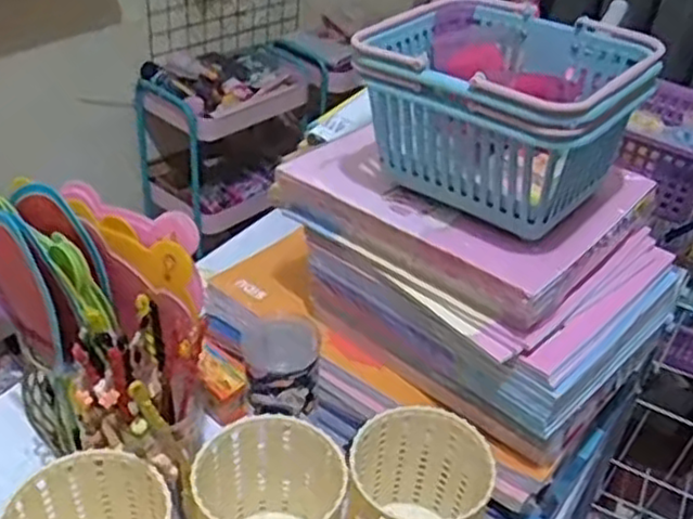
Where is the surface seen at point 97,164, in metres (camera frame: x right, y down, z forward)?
(-0.585, -0.224, 1.806)

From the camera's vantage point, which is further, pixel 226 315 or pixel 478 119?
pixel 226 315

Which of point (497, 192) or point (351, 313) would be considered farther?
point (351, 313)

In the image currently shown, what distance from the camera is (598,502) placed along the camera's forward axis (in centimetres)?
111.1

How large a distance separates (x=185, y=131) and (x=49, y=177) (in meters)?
0.33

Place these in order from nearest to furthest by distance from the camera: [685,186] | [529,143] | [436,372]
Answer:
[529,143] → [436,372] → [685,186]

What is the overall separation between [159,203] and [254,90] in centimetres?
40.2

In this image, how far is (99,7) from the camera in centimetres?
169.6

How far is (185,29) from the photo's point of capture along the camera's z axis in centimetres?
191.8

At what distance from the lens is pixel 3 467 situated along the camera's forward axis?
0.54 metres

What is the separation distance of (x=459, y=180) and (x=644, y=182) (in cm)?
14.2

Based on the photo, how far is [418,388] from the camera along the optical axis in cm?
52.2

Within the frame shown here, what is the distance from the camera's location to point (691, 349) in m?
0.91

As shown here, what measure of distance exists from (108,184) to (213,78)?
364 millimetres

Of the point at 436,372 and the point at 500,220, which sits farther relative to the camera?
the point at 436,372

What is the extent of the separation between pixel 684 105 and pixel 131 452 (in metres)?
0.52

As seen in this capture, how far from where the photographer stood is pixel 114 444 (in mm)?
425

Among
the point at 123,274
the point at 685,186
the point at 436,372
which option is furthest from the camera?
the point at 685,186

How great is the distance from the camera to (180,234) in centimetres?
45.6

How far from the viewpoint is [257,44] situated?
206.2cm

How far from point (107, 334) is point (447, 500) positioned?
255 mm

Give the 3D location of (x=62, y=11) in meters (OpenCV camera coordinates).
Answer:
(-0.589, -0.517, 1.607)

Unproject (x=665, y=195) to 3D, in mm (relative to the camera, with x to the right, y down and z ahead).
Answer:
(251, -50, 578)
